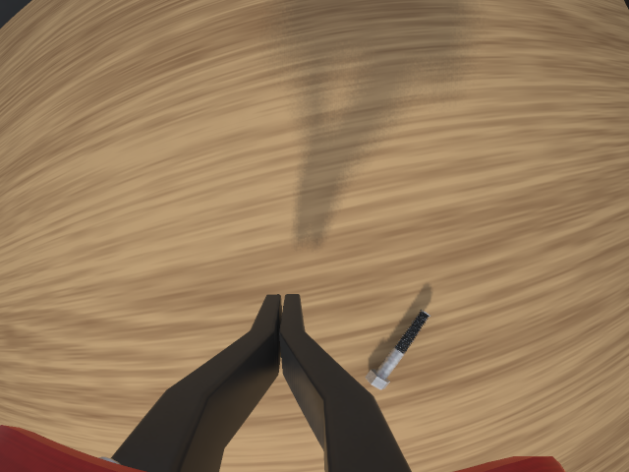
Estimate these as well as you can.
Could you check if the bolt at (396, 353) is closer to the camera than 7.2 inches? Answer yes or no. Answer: Yes
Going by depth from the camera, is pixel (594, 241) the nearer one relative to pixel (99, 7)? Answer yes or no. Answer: Yes
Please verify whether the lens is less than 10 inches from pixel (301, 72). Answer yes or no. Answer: Yes
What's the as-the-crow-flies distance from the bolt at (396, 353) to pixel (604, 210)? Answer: 5.8 inches
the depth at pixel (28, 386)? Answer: 5.6 inches
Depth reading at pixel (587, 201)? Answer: 5.0 inches
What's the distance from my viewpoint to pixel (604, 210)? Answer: 4.9 inches
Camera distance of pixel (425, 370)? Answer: 5.0 inches
